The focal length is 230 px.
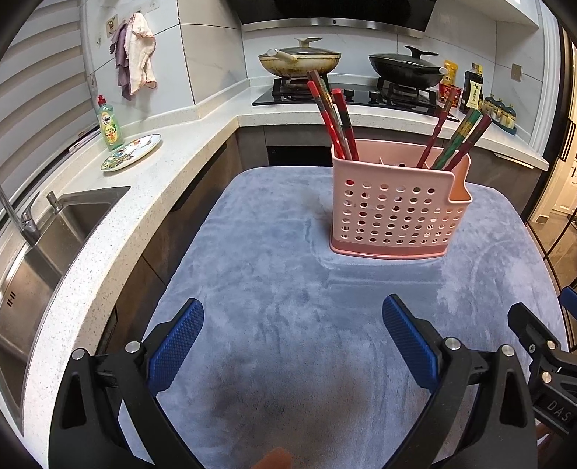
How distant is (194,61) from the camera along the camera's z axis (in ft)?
1.743

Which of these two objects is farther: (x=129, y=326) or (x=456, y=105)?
(x=456, y=105)

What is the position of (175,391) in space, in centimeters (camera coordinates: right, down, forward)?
(-13.0, 18.1, 19.1)

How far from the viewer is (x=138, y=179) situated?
397 mm

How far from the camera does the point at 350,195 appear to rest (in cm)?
24.4

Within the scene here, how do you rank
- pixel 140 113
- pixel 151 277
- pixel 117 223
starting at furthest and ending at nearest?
1. pixel 140 113
2. pixel 151 277
3. pixel 117 223

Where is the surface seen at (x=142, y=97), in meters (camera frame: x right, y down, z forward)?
(-0.526, -0.489, 0.575)

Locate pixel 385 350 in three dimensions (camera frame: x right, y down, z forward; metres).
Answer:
(0.107, 0.128, 0.211)

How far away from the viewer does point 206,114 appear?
0.664 meters

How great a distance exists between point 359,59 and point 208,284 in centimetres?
118.5

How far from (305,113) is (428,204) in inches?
19.63

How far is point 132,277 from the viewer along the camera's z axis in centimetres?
29.5

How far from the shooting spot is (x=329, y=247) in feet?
1.061

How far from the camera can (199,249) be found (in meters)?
0.343

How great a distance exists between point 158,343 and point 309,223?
0.307 m

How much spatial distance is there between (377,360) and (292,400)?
3.89 inches

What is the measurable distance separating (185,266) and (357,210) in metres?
0.260

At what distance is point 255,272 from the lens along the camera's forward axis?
0.998 feet

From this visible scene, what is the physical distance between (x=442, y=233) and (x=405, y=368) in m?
0.180

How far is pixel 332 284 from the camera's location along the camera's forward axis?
0.915ft

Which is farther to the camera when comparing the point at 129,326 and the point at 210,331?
the point at 129,326

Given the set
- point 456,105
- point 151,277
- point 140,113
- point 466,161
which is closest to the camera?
point 466,161
